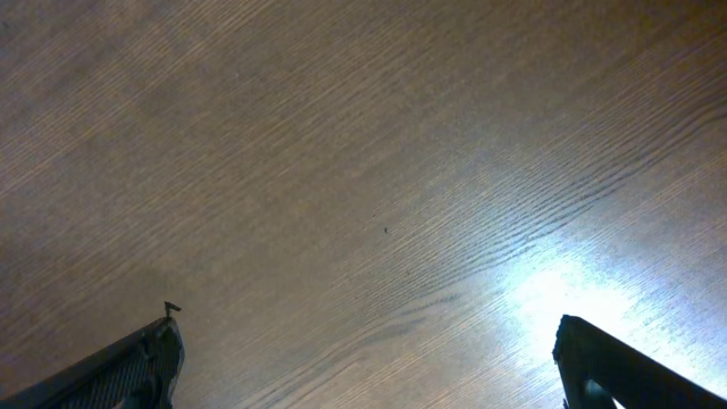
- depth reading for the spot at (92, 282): 291 millimetres
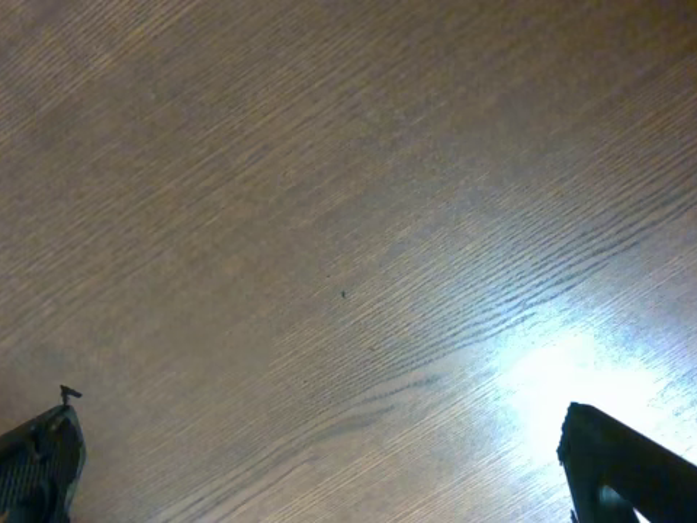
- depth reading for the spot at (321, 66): 275 millimetres
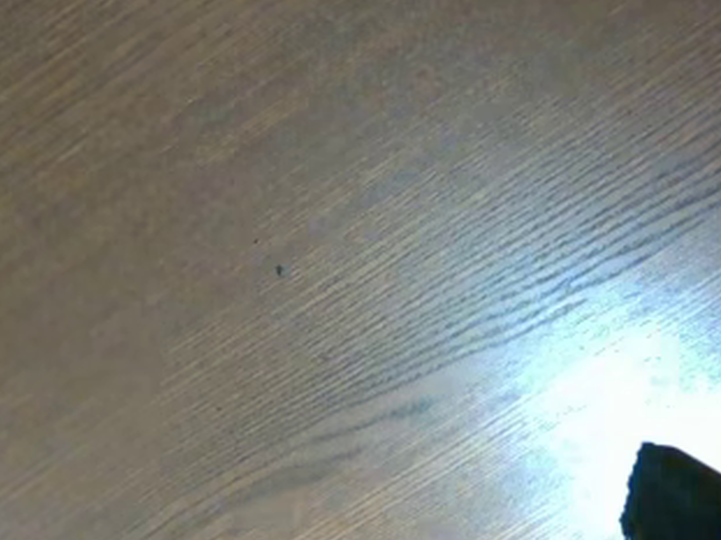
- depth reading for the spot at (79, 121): 267 millimetres
